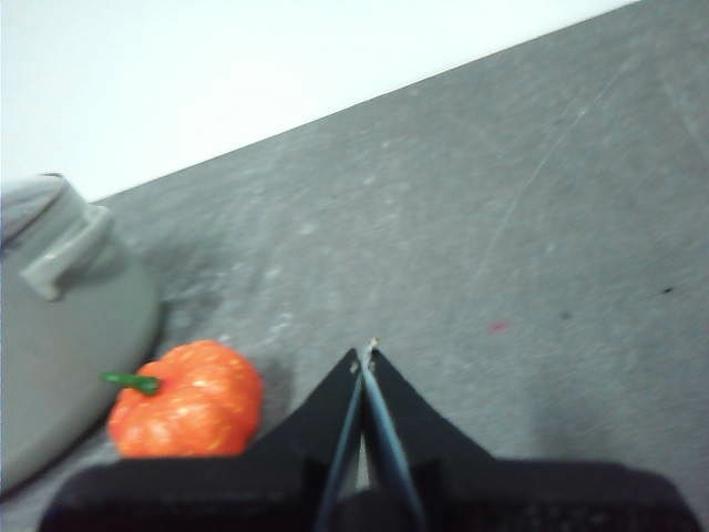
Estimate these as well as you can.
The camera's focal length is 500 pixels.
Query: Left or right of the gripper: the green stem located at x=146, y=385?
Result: left
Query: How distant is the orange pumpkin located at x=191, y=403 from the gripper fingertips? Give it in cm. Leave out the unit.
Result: 16.3
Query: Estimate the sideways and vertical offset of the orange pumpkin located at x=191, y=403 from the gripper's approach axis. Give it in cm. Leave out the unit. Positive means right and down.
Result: -8.9, 9.0
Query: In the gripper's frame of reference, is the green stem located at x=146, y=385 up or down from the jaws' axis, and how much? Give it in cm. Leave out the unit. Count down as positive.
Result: 8.8
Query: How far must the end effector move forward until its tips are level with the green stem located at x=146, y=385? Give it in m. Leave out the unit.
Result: 0.117
